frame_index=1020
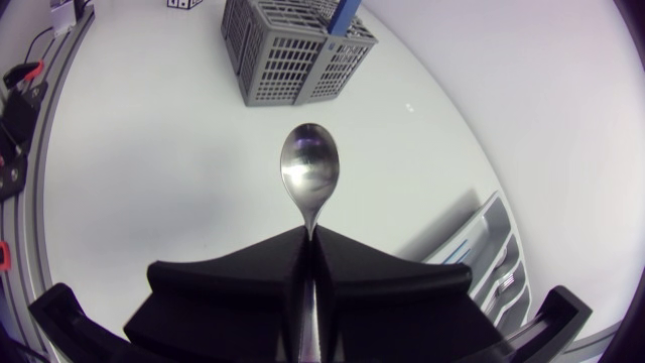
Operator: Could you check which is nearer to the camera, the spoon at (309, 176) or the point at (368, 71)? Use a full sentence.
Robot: From the camera's viewpoint, the closer of the spoon at (309, 176) and the point at (368, 71) is the spoon at (309, 176).
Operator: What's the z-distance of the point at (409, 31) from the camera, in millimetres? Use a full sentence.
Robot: From the viewpoint of this photo, the point at (409, 31) is 613 millimetres away.
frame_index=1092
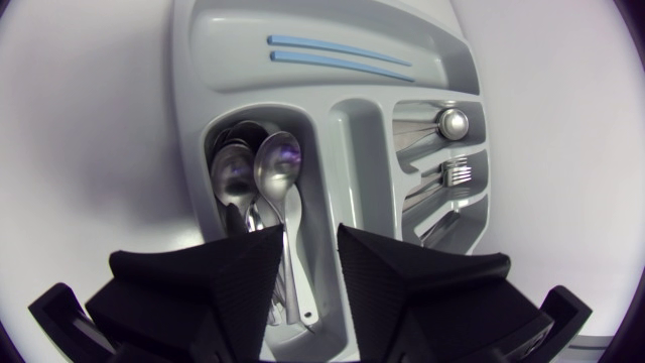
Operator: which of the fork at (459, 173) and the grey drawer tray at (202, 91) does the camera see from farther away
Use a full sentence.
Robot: Of the fork at (459, 173) and the grey drawer tray at (202, 91), the more distant from the viewpoint is the fork.
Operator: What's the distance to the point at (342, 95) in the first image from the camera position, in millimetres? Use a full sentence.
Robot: The point at (342, 95) in the first image lies at roughly 355 millimetres from the camera.
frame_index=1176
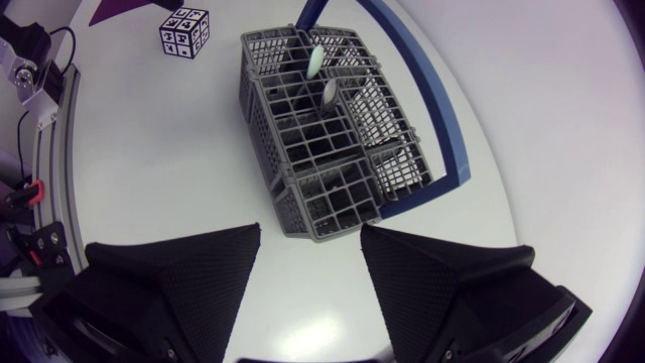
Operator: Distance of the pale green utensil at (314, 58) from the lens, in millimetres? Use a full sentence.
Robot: The z-distance from the camera to the pale green utensil at (314, 58) is 183 millimetres.
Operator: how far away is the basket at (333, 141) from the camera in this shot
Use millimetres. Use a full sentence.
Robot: The scene depth at the basket at (333, 141) is 202 millimetres.
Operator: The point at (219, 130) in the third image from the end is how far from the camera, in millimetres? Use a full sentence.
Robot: Measured from the camera, the point at (219, 130) in the third image from the end is 242 millimetres away.
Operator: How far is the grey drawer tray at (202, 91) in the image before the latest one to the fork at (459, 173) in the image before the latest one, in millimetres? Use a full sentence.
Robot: From the grey drawer tray at (202, 91) in the image before the latest one to the fork at (459, 173) in the image before the latest one it is 320 millimetres.
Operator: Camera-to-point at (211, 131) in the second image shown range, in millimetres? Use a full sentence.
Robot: The range from the camera to the point at (211, 131) in the second image shown is 99 millimetres.
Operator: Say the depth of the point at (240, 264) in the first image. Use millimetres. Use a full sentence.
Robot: The distance between the lens and the point at (240, 264) in the first image is 52 millimetres.
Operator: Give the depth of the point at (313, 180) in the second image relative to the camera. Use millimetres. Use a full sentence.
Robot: The depth of the point at (313, 180) in the second image is 129 millimetres.
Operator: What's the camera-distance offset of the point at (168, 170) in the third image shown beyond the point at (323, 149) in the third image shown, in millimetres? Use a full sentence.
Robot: Taking the point at (323, 149) in the third image shown as the reference, the point at (168, 170) in the third image shown is farther away by 54 millimetres.
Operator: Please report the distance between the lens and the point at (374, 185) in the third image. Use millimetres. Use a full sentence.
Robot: The range from the camera to the point at (374, 185) in the third image is 195 millimetres.
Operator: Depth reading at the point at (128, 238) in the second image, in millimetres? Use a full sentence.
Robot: The estimated depth of the point at (128, 238) in the second image from the camera is 98 millimetres.
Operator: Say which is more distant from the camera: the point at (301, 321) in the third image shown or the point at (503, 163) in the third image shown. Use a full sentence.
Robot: From the camera's viewpoint, the farther of the point at (301, 321) in the third image shown and the point at (503, 163) in the third image shown is the point at (503, 163) in the third image shown.
